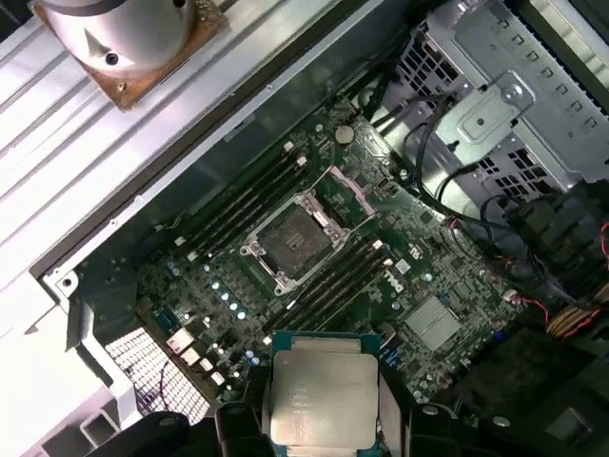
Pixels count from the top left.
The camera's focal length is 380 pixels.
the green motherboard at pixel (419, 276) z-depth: 39.9 centimeters
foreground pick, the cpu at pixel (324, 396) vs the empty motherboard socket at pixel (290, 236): The cpu
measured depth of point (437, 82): 36.5 centimeters
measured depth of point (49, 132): 42.3 centimeters
